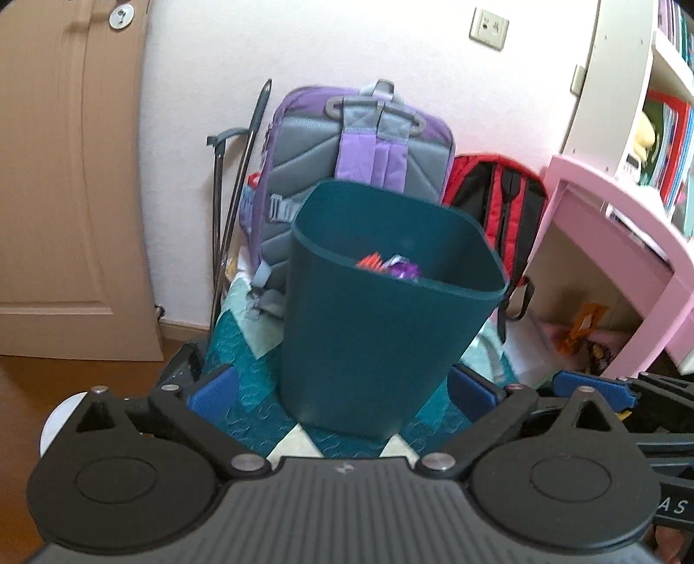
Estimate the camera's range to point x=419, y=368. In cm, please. roughly 33.2cm
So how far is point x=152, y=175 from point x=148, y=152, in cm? roughly 5.7cm
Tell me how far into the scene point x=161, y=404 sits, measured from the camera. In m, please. roughly 0.078m
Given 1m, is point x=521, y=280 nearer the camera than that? yes
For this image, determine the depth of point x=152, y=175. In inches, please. roughly 25.2in
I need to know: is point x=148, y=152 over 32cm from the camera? yes
